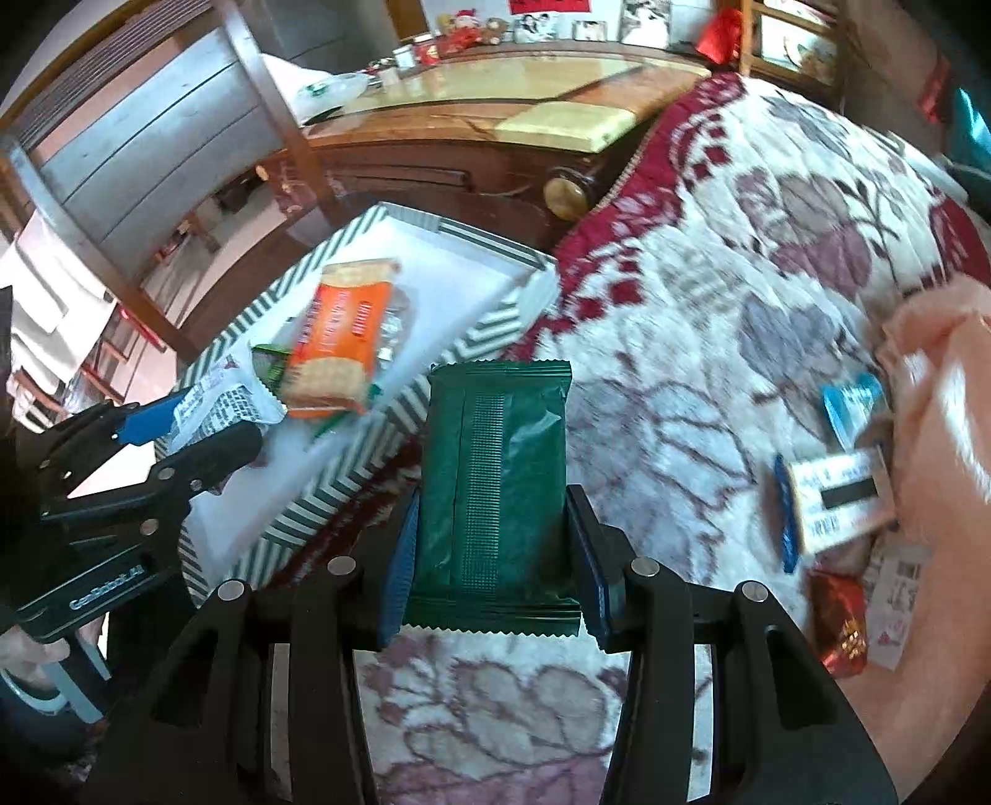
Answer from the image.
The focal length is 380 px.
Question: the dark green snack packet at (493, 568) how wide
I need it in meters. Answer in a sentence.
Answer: A gripper closing on the dark green snack packet at (493, 568) needs an opening of about 0.043 meters.

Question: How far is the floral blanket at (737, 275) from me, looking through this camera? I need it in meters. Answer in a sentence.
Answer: The estimated depth of the floral blanket at (737, 275) from the camera is 0.262 meters.

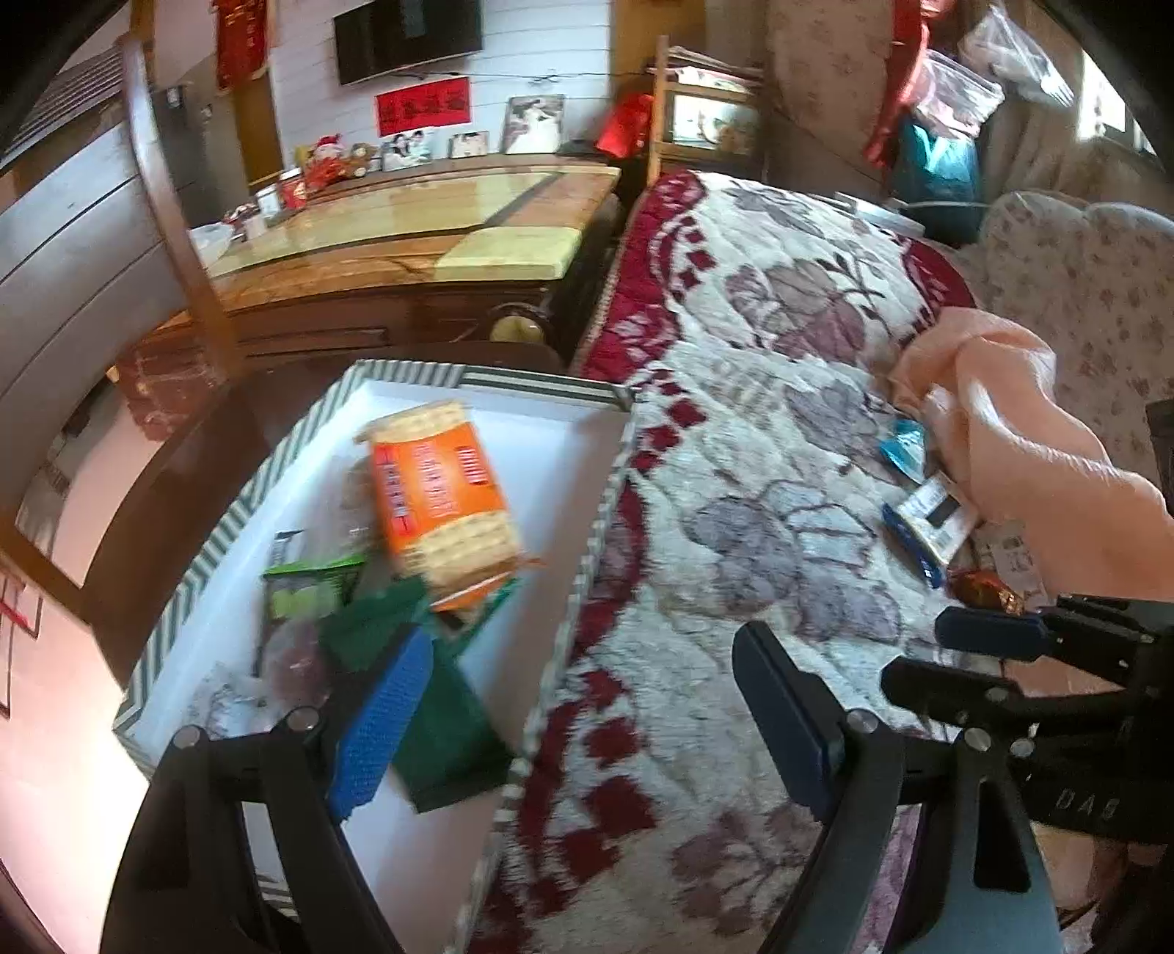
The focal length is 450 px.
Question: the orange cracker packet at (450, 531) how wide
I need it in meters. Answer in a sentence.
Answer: A gripper closing on the orange cracker packet at (450, 531) needs an opening of about 0.057 meters.

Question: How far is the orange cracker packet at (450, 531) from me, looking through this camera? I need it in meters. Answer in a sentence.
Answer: The estimated depth of the orange cracker packet at (450, 531) from the camera is 0.193 meters.

